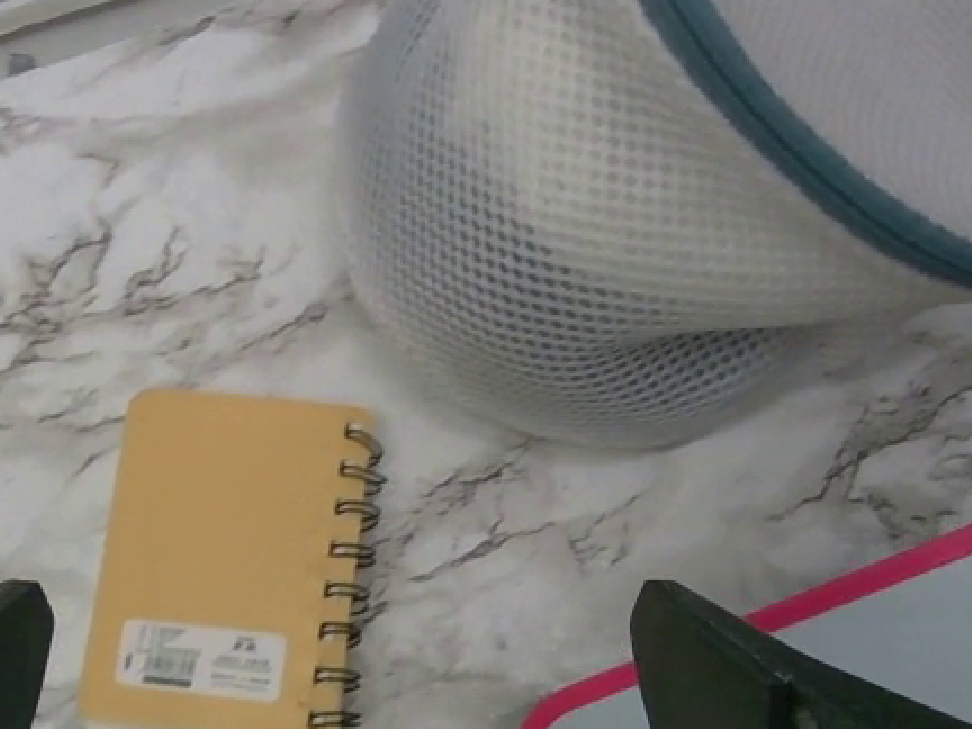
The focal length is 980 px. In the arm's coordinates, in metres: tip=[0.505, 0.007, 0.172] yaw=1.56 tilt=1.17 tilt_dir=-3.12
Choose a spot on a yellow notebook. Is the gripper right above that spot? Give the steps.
Yellow notebook: pixel (228, 604)
Where the gripper would land: (390, 689)
Gap right in the picture: about -0.048 m
Gap up in the picture: about 0.024 m
Picture right, in the arm's axes = (cos(yaw), sin(yaw)) = (cos(1.56), sin(1.56)) = (0.011, 1.000)
Picture up, in the arm's axes = (-sin(yaw), cos(yaw)) = (-1.000, 0.011)
Move = gap right * picture right + gap up * picture up = -0.048 * (0.011, 1.000) + 0.024 * (-1.000, 0.011) = (-0.025, -0.048) m
Goal = tip + move = (0.505, 0.007) + (-0.025, -0.048) = (0.480, -0.041) m
Length of the move = sqrt((-0.025)^2 + (-0.048)^2) = 0.054 m
Lined up (within 0.02 m)? 0.054 >= 0.02, so no
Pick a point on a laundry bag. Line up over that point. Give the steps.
Laundry bag: pixel (705, 149)
Where the gripper would land: (390, 689)
Gap right in the picture: about 0.074 m
Gap up in the picture: about 0.099 m
Picture right, in the arm's axes = (cos(yaw), sin(yaw)) = (cos(1.56), sin(1.56)) = (0.011, 1.000)
Picture up, in the arm's axes = (-sin(yaw), cos(yaw)) = (-1.000, 0.011)
Move = gap right * picture right + gap up * picture up = 0.074 * (0.011, 1.000) + 0.099 * (-1.000, 0.011) = (-0.098, 0.075) m
Goal = tip + move = (0.505, 0.007) + (-0.098, 0.075) = (0.407, 0.082) m
Length of the move = sqrt((-0.098)^2 + 0.075^2) = 0.123 m
Lined up to begin with (within 0.02 m)? 0.123 >= 0.02, so no
